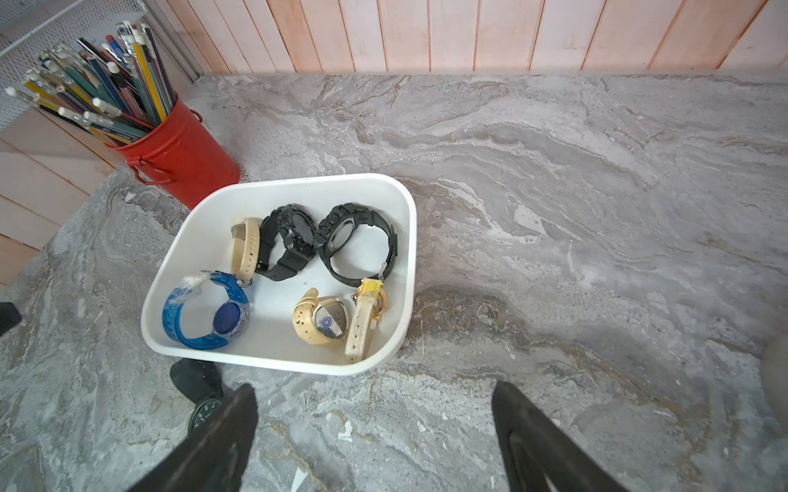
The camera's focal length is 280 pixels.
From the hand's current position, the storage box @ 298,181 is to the left.
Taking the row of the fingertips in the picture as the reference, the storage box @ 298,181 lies above it.
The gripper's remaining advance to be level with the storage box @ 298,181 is 22 centimetres.
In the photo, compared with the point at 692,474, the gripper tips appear higher.
